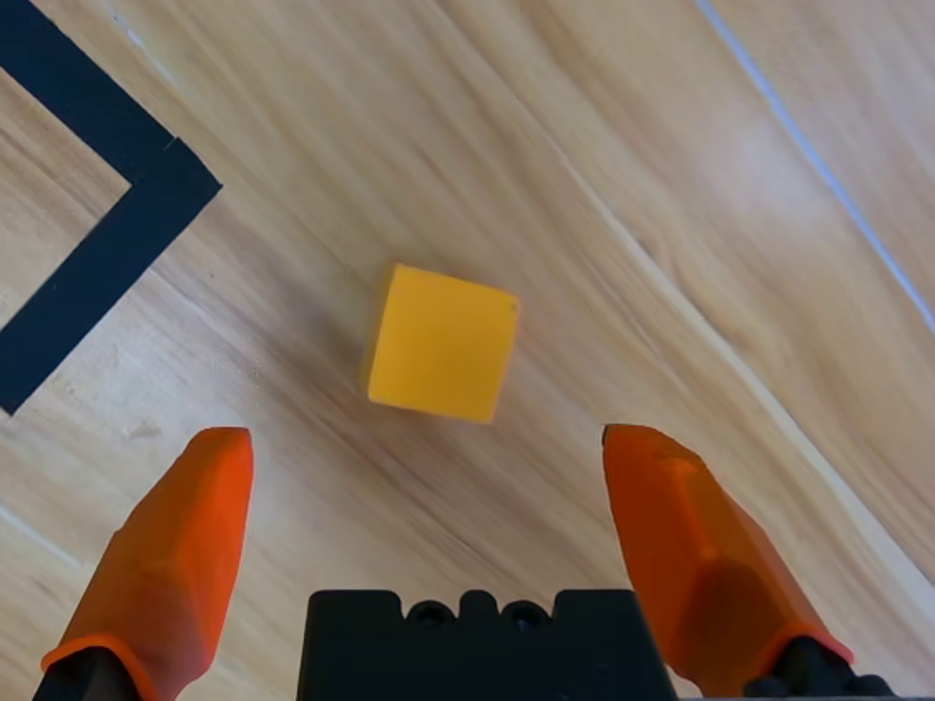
Q: Is the yellow cube's width under 0.97 inches?
[1] Yes
[2] No
A: [2] No
Q: how far apart the black tape square located at (90, 274) and the yellow cube located at (445, 344)
[1] 3 inches
[2] 5 inches
[3] 7 inches
[4] 2 inches
A: [2] 5 inches
